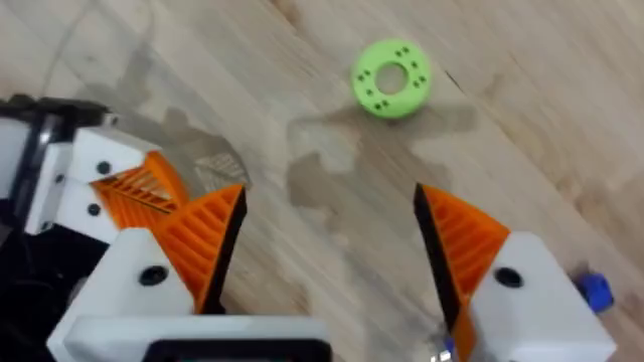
Can I get the width of the lime-green disc?
[a] 0.052 m
[b] 0.149 m
[c] 0.030 m
[d] 0.088 m
d
